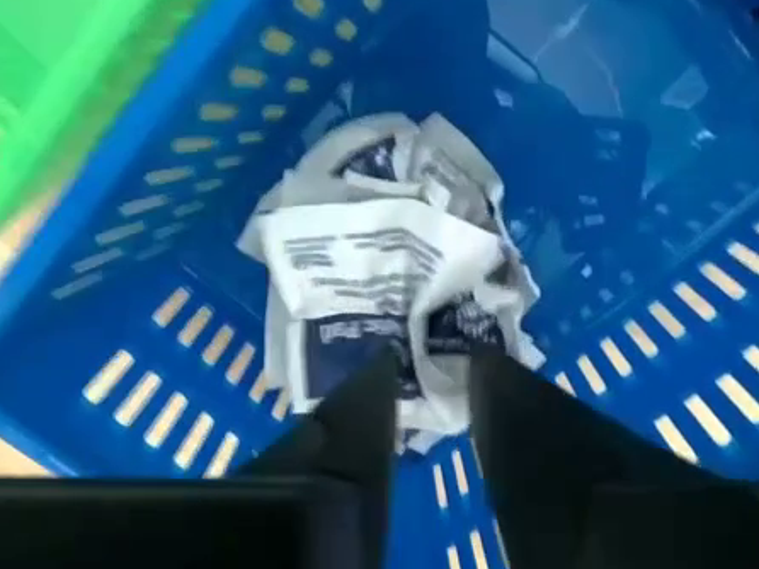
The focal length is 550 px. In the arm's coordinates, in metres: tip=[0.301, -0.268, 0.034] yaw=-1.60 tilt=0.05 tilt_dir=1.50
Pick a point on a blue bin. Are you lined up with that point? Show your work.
Blue bin: pixel (681, 302)
Spot straight below the gripper: (428, 355)
Error right in the picture: about 0.057 m
Error up in the picture: about 0.007 m
Picture right, in the arm's axes = (cos(yaw), sin(yaw)) = (cos(-1.60), sin(-1.60)) = (-0.029, -1.000)
Picture up, in the arm's axes = (-sin(yaw), cos(yaw)) = (1.000, -0.029)
Move = error right * picture right + error up * picture up = 0.057 * (-0.029, -1.000) + 0.007 * (1.000, -0.029) = (0.005, -0.057) m
Goal = tip + move = (0.301, -0.268) + (0.005, -0.057) = (0.306, -0.325) m
Distance to move = sqrt(0.005^2 + (-0.057)^2) = 0.057 m
Lined up (within 0.02 m)? 0.057 >= 0.02, so no
